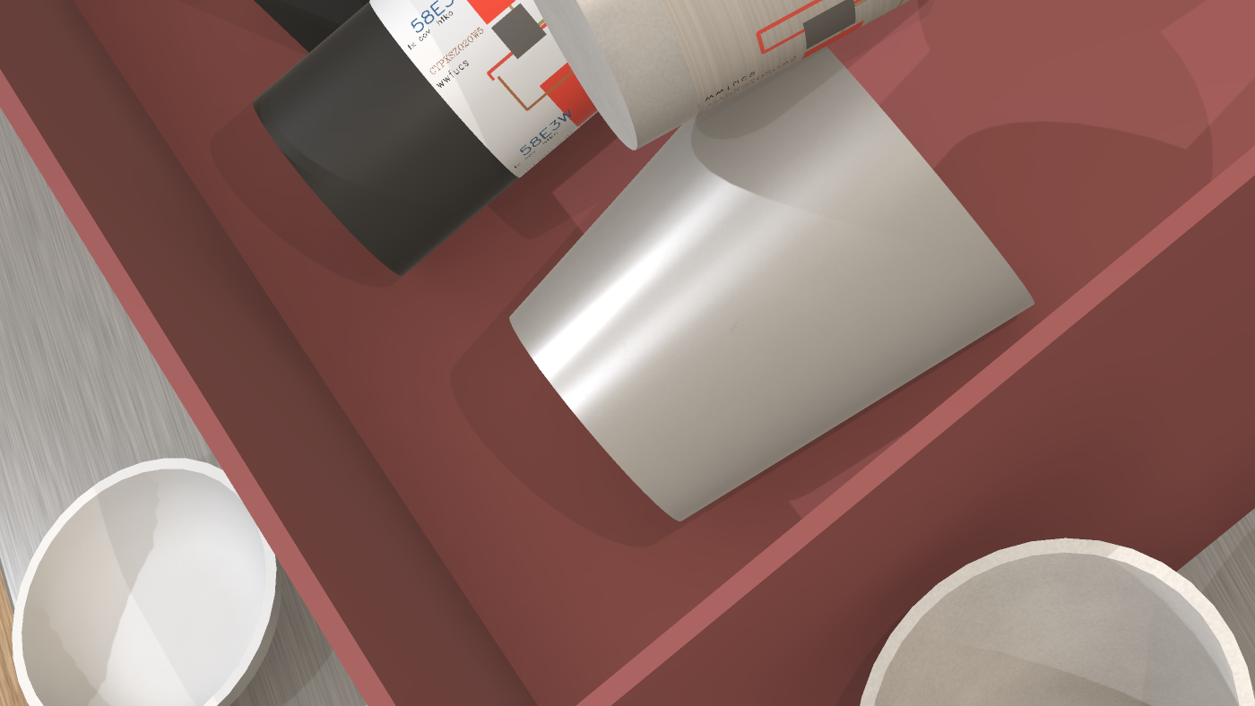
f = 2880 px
[request] From the camera's point of view, is the bowl at (x=148, y=594) or the cup at (x=762, y=287) farther away?
[reply] bowl
[request] Kindly provide the distance between point (x=847, y=46) and the bowl at (x=148, y=594). (Unit: cm) Leave out the unit.
[reply] 23.4
[request] From this vantage point, how far off is point (x=698, y=45) (cm)? Leave out the unit.
[reply] 59.3
[request] Tell me if point (x=847, y=46) is nearer to the camera than 200 cm. (Y/N)
[reply] Y
[request] Camera-to-point (x=1139, y=527) range (cm)? Leave out the unit.
[reply] 62.4
[request] 30 cm — is point (x=530, y=148) closer than that to the camera? (Y/N)
[reply] N
